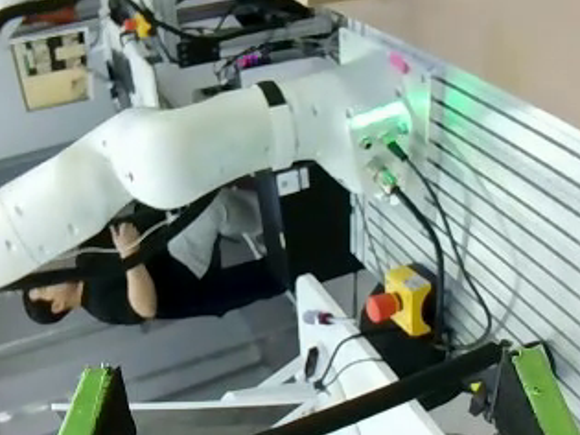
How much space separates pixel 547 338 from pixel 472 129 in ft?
0.855

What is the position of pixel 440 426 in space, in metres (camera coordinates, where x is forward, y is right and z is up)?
(0.880, 0.208, -0.287)

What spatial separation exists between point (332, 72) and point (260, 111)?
124 millimetres

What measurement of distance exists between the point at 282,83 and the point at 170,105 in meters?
1.664

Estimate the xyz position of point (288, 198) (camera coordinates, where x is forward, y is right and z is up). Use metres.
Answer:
(2.281, -0.006, 0.066)

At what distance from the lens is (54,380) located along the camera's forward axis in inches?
150.09

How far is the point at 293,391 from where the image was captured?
1173 mm

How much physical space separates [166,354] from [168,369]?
0.473 feet

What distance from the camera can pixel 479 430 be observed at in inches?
33.76

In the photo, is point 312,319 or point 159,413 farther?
point 312,319

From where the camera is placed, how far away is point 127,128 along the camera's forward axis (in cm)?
78.2

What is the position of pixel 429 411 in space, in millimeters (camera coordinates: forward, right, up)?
(902, 197, -272)

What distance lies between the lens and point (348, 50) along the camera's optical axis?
3.203 ft

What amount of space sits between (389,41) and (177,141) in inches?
12.44

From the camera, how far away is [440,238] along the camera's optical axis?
909 millimetres

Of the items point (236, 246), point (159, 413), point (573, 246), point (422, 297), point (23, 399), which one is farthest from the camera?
point (23, 399)

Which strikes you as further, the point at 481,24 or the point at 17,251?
the point at 17,251

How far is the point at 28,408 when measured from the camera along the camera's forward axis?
3.601 metres

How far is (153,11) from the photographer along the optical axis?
2.154 meters

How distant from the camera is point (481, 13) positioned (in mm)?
488

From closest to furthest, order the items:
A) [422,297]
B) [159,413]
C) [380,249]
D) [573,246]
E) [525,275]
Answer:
[573,246] < [525,275] < [159,413] < [422,297] < [380,249]

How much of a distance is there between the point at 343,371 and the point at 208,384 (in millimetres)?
3012
